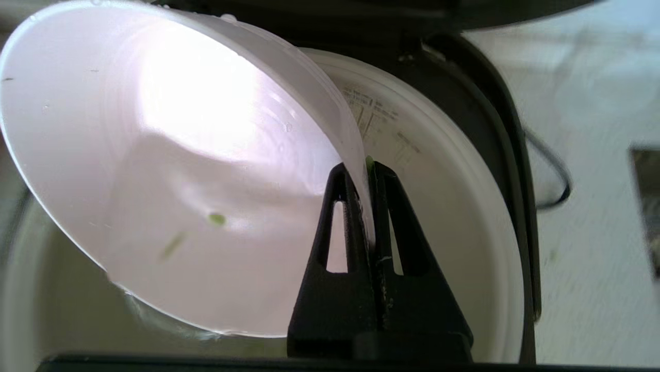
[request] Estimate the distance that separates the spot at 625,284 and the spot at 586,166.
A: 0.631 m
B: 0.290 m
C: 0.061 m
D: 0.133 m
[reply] D
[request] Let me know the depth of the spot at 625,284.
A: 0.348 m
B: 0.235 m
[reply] A
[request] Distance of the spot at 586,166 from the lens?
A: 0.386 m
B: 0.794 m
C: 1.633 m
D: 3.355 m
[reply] A
